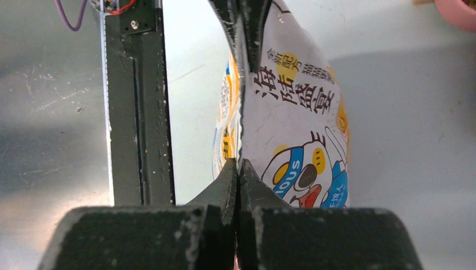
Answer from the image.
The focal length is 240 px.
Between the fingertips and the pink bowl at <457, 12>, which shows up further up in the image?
The pink bowl at <457, 12> is further up in the image.
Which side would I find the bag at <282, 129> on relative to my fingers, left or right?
The bag at <282, 129>? right.
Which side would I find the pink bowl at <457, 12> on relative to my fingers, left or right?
The pink bowl at <457, 12>? right.
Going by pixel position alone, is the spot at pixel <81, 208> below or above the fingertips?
In the photo, the spot at pixel <81, 208> is below the fingertips.
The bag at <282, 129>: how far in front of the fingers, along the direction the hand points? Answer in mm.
I'd say 39 mm.
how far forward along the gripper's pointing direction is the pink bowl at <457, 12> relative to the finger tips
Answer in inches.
About 9.5 in.
